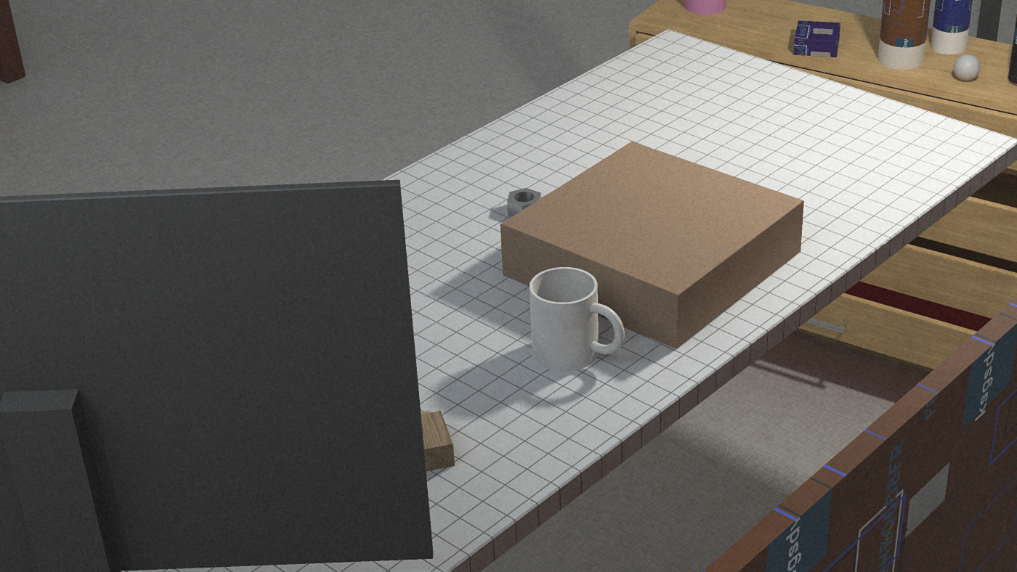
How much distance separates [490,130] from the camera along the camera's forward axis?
2118mm

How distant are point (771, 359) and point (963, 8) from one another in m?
0.714

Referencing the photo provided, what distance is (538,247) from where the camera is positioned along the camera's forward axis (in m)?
1.755

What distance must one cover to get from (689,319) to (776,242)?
0.548ft

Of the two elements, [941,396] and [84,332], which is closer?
[84,332]

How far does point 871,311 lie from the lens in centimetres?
271.3

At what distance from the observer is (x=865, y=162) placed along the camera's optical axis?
6.568 feet

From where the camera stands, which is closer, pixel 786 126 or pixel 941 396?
pixel 941 396

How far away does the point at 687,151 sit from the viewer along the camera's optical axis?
6.715ft

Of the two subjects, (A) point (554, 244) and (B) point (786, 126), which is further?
(B) point (786, 126)

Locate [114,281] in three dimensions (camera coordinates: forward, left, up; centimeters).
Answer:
(114.0, 28.0, 0.3)

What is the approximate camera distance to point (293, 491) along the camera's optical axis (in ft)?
4.092

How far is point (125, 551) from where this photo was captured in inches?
50.34

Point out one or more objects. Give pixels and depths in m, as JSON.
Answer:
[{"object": "box", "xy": [657, 239], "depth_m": 1.738}, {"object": "block", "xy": [436, 442], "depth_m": 1.524}]

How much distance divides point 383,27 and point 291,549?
3146 mm

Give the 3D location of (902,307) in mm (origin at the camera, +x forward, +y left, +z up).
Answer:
(2855, -701, -38)

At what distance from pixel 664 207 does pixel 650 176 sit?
0.073 meters

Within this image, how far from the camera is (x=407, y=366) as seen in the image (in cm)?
118.4
